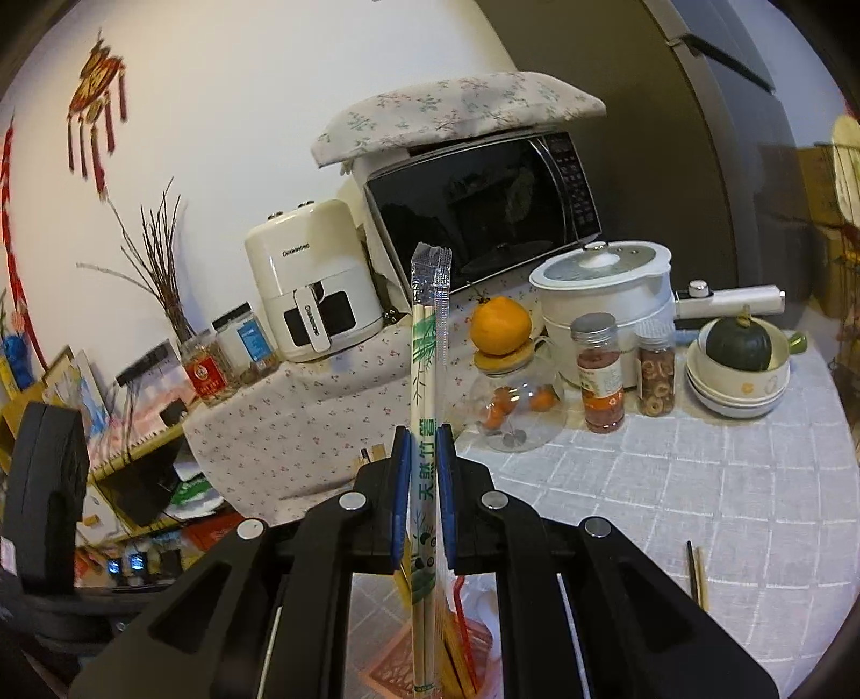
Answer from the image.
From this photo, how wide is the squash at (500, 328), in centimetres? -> 7.6 centimetres
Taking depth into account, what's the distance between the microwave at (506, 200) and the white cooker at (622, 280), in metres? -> 0.293 metres
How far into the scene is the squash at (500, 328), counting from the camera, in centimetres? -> 38.7 centimetres
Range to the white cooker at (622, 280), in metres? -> 0.348 metres
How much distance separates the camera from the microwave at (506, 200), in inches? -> 21.6 inches
